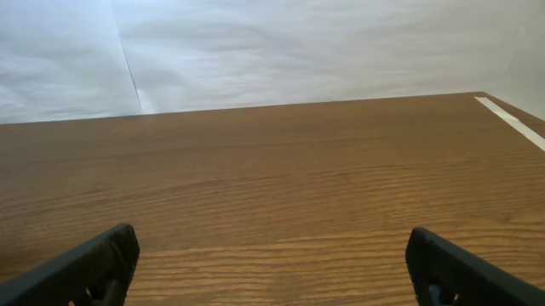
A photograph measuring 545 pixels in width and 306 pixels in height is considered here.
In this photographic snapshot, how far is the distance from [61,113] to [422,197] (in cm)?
71.3

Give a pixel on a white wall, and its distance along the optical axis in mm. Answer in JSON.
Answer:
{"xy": [297, 51], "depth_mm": 568}

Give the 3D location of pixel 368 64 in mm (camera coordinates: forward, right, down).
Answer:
(595, 205, -198)

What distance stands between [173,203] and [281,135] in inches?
8.98

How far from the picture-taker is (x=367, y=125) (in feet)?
1.750

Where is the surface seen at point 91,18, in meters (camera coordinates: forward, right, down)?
(0.504, -0.332, -0.253)

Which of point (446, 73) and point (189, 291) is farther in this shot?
point (446, 73)

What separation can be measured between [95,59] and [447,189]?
654mm

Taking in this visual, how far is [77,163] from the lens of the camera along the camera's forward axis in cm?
45.8

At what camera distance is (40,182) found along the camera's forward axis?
1.368 feet

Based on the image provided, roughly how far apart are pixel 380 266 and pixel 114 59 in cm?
58.4

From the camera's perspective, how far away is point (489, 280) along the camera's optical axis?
2.44 inches

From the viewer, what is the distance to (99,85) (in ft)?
1.879

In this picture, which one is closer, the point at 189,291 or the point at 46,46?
the point at 189,291

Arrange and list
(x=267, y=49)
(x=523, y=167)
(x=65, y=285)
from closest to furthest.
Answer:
(x=65, y=285)
(x=523, y=167)
(x=267, y=49)

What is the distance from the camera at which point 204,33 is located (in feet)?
1.754

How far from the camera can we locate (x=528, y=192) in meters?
0.362

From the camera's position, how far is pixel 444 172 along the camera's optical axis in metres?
0.404
